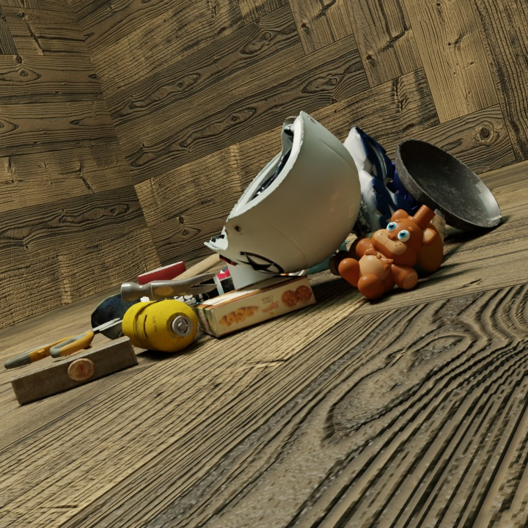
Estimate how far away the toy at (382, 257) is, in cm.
79.9
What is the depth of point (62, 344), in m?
0.985
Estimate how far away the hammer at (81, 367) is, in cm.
100.5
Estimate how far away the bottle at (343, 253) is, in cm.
89.7
